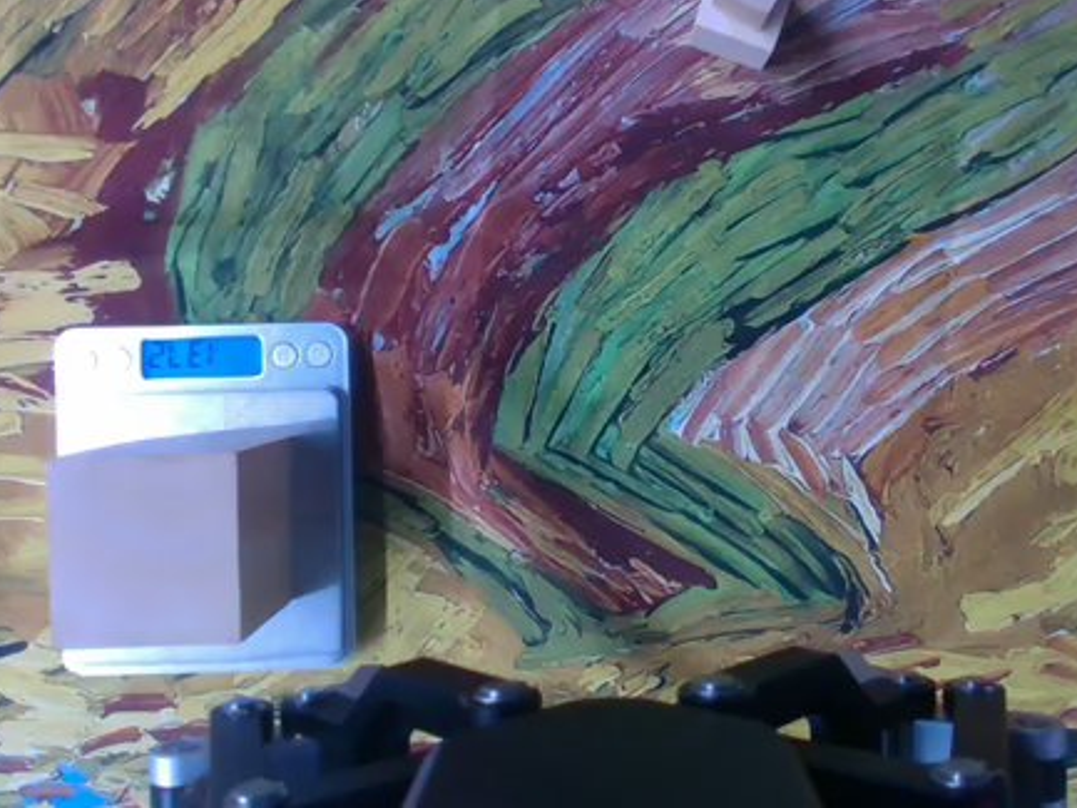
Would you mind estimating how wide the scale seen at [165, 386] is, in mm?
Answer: 99 millimetres
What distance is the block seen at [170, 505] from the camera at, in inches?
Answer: 13.4 inches
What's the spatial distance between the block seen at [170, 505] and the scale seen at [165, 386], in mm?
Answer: 77 millimetres
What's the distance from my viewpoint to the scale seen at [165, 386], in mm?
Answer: 404 millimetres
